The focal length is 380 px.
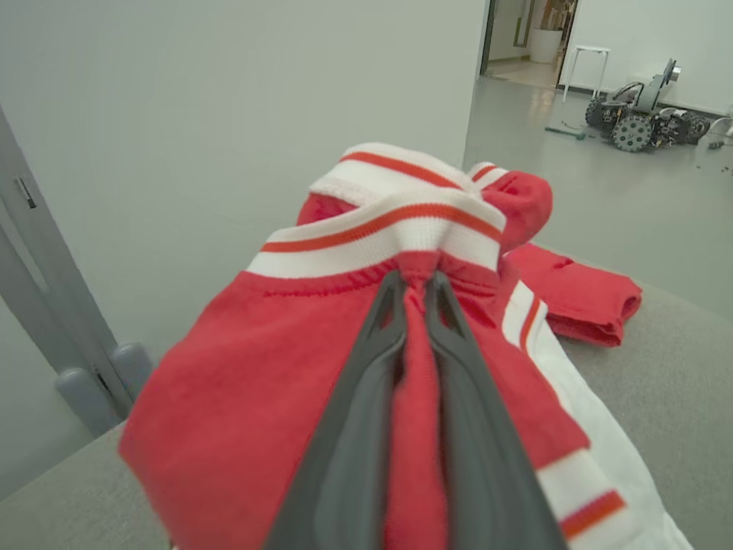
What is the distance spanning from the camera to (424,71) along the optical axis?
803 mm

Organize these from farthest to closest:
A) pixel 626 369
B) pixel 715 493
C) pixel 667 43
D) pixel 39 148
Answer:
1. pixel 667 43
2. pixel 39 148
3. pixel 626 369
4. pixel 715 493

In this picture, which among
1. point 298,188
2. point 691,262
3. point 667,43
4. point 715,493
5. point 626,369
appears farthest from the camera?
point 667,43

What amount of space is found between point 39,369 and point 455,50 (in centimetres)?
97.0

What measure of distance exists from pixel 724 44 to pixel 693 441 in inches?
135.94

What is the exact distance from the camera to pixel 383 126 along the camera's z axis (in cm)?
78.1

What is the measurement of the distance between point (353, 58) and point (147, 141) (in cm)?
37.3

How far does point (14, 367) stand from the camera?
487 mm

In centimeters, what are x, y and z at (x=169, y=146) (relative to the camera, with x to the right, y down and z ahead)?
(-25.4, -16.8, 50.2)

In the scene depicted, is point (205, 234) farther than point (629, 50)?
No

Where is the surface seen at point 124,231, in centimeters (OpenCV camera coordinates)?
(-31.2, -5.8, 50.9)

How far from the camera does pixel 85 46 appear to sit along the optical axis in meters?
0.399

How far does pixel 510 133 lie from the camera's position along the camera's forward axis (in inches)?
91.38

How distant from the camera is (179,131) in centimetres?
50.3

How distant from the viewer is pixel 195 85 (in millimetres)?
491

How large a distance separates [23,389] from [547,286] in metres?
0.663

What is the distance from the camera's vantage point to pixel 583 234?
141.5 centimetres

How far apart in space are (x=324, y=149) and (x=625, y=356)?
57.4 centimetres

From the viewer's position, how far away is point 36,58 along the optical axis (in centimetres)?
37.6

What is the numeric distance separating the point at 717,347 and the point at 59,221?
0.788m

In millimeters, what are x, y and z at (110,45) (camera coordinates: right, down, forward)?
(-279, -250, 413)

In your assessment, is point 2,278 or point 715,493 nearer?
point 715,493

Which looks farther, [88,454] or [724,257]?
[724,257]
